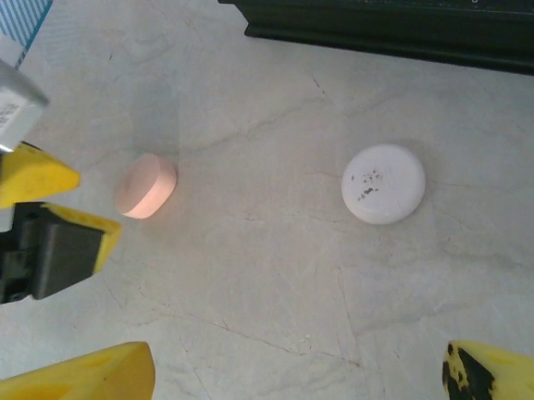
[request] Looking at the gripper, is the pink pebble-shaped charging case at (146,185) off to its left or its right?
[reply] left
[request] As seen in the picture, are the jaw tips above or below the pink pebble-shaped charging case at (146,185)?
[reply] below
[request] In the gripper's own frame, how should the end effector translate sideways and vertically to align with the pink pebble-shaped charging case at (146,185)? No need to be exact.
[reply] 12 cm to the left / 3 cm down
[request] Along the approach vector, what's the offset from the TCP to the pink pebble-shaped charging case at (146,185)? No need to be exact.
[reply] 21 cm
